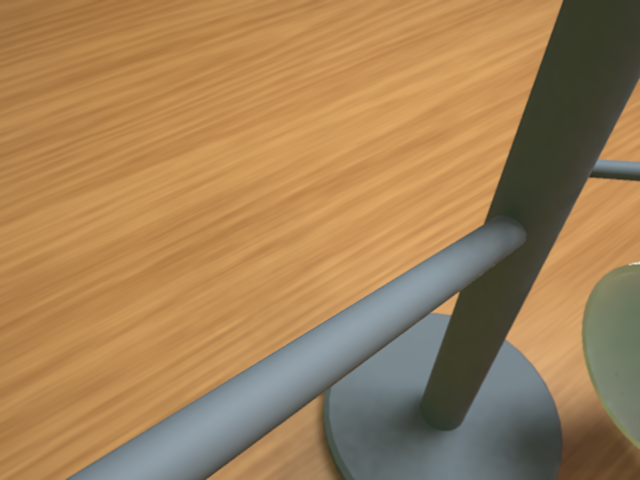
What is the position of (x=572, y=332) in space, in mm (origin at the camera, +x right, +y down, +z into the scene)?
(165, 60, 371)

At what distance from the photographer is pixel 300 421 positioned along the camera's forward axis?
32.8 cm

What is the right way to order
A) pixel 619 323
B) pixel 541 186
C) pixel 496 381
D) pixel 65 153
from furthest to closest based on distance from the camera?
pixel 65 153 > pixel 496 381 > pixel 619 323 > pixel 541 186

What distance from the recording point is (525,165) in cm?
17.2

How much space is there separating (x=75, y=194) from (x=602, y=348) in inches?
14.95

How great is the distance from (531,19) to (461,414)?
0.51 metres

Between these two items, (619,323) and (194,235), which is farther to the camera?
(194,235)

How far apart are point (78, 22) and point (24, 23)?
0.06m

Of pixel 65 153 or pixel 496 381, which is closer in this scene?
pixel 496 381

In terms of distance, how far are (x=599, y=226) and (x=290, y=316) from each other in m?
0.25

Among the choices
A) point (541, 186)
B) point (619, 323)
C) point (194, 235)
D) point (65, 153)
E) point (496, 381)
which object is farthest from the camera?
point (65, 153)

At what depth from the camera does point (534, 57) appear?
0.59 metres

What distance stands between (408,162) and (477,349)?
0.26 m

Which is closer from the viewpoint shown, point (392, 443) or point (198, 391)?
point (392, 443)

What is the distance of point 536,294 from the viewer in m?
0.39

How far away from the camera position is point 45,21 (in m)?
0.61

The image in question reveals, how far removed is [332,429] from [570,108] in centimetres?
22.0

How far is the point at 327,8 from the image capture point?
645 millimetres

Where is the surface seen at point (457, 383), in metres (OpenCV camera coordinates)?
(0.065, 0.068, 0.270)

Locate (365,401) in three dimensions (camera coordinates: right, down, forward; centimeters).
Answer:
(2.6, 9.2, 32.2)

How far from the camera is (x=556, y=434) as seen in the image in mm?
311

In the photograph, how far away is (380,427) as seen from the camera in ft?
1.02

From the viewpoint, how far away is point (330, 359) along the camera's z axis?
0.387 feet
